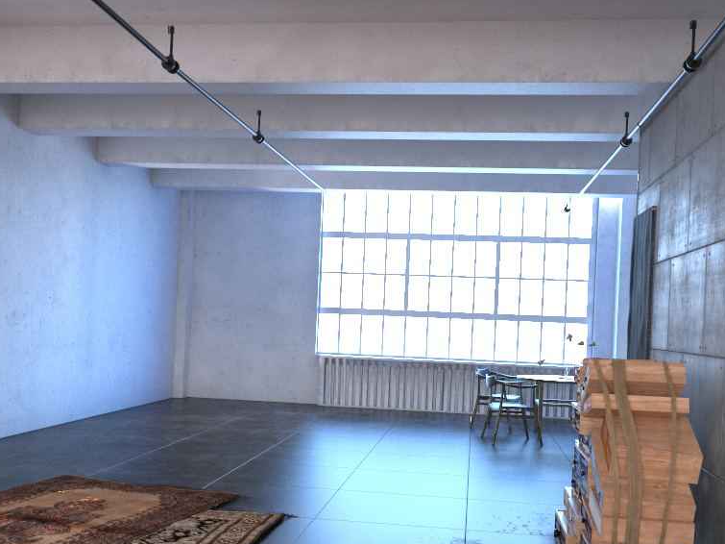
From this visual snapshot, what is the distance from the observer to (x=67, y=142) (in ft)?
35.3

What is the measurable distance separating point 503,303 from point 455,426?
2.95 metres

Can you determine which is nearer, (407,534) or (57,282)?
(407,534)

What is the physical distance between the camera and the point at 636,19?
23.0ft

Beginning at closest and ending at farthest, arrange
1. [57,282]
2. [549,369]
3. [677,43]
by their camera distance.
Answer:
1. [677,43]
2. [57,282]
3. [549,369]

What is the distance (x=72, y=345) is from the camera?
35.9 feet

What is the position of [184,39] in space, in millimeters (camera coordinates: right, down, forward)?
(-1546, -2007, 7498)

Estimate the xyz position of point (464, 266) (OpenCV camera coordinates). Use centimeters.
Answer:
(173, -8, 1451)

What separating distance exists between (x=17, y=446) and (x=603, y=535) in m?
6.58

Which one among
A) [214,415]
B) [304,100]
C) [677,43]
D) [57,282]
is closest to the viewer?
[677,43]

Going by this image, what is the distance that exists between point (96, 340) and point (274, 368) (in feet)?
12.5

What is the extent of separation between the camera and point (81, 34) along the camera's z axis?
763cm

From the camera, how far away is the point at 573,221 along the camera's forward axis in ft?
47.0

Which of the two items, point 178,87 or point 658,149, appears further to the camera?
point 178,87

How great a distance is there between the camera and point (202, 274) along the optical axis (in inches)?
591

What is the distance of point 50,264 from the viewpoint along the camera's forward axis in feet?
34.0

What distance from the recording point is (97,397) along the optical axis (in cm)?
1171

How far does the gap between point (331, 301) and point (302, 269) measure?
743 millimetres

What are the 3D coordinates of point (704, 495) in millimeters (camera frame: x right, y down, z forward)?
(2098, 1370, 5171)

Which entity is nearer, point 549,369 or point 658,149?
point 658,149

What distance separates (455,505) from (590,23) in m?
4.05

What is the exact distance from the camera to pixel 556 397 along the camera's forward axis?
13861 mm

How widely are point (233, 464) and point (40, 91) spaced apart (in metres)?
3.97
